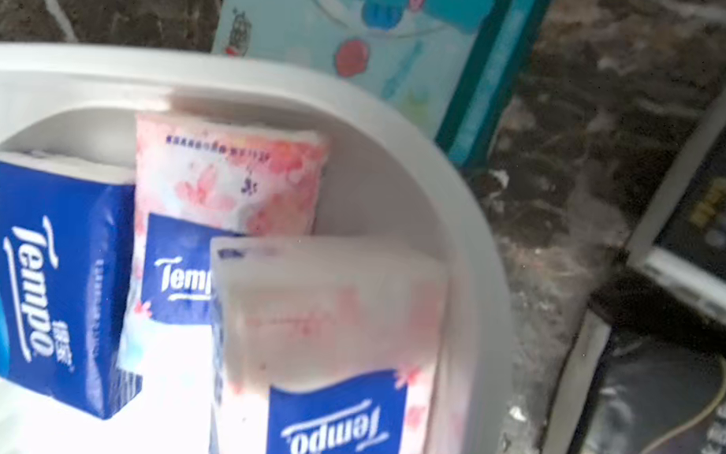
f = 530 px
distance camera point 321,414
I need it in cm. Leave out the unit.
11.9
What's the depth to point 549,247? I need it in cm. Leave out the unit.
16.5
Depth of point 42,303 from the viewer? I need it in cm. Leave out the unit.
14.1
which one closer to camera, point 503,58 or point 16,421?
point 503,58
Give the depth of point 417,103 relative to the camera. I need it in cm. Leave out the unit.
13.2
